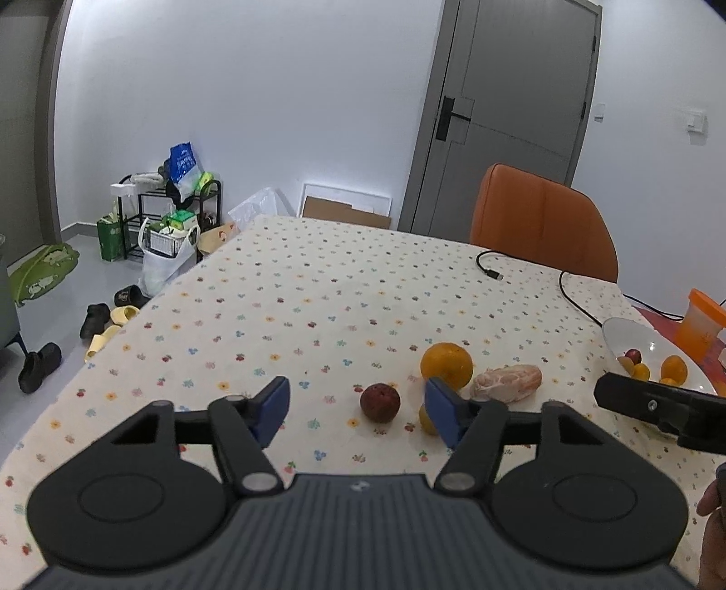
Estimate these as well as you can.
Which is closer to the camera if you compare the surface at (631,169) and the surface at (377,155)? The surface at (631,169)
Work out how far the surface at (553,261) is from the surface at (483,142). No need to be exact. Approximately 3 ft
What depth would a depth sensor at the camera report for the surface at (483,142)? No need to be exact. Approximately 5 ft
